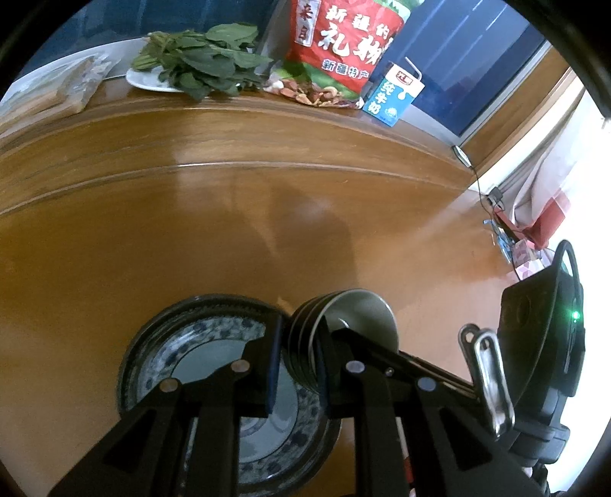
From the lens, pixel (251, 442) is about 5.4 in away.
Pixel (493, 279) sits 18.8 in from the camera.
The range offset of pixel (348, 437) beyond pixel (209, 423) is 5.0 in.
Pixel (402, 367) lies at roughly 3.7 in from the camera.
The scene depth at pixel (246, 161) is 11.1 in.
